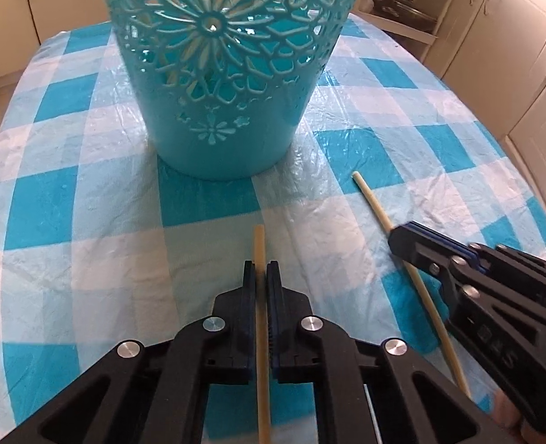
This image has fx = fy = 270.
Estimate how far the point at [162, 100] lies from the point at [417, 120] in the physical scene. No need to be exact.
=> 23 centimeters
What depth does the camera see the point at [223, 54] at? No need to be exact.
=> 8 centimeters
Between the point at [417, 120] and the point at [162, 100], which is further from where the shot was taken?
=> the point at [417, 120]
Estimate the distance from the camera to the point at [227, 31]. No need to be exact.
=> 7 centimeters
